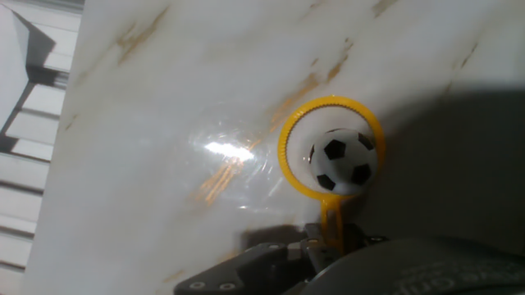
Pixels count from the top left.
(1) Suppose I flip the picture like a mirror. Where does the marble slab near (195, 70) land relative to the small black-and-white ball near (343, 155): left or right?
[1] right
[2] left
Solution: [1] right
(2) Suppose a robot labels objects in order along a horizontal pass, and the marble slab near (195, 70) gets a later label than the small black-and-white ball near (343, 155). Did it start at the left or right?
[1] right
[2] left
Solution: [1] right
